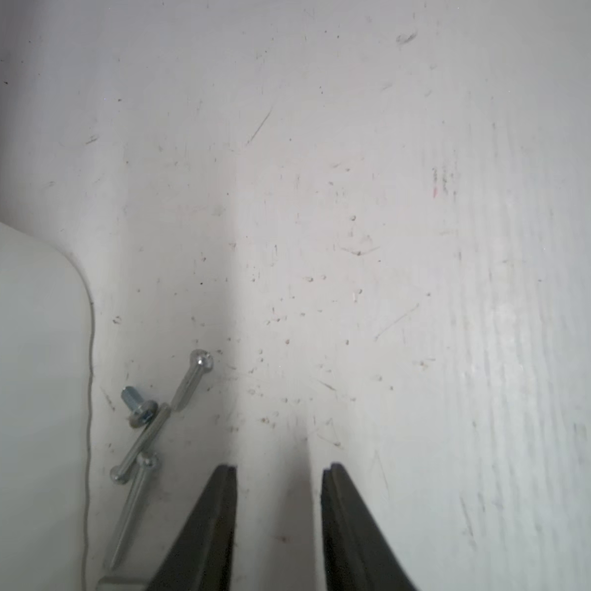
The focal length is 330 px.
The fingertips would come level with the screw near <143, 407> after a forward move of 3.7cm.
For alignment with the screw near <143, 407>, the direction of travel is left.
